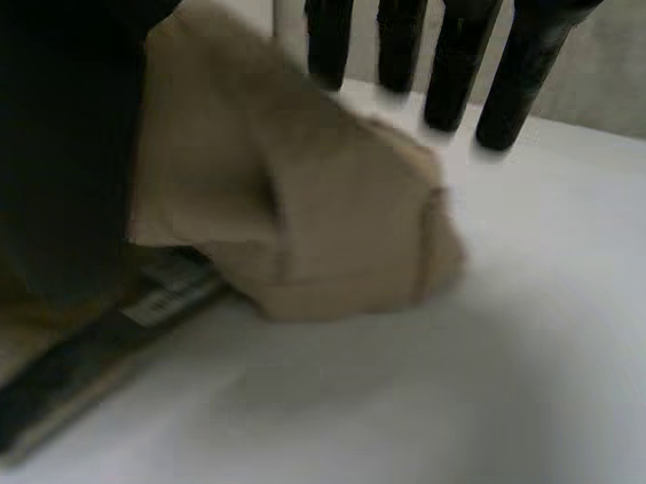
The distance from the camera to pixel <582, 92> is 0.558 metres.
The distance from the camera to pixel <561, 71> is 0.565 metres.
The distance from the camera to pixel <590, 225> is 0.338 metres.
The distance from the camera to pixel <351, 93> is 0.693 metres.
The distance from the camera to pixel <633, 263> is 0.302 metres.
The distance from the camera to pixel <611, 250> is 0.314 metres.
